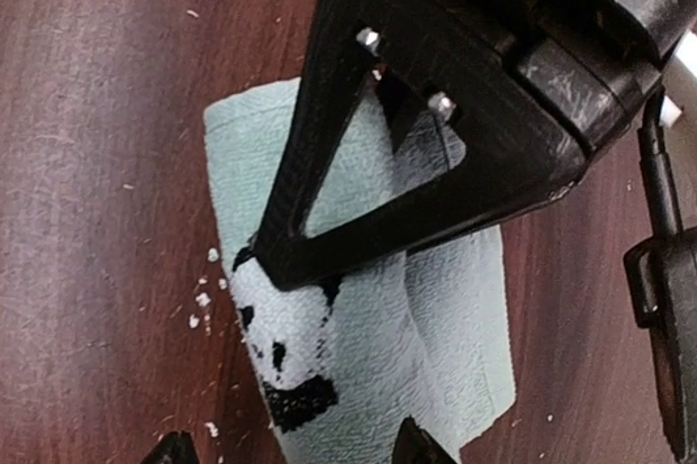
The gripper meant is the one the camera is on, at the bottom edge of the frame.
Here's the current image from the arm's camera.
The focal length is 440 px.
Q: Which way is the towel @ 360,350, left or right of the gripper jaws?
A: right
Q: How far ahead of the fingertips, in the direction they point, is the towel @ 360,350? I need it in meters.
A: 0.022 meters
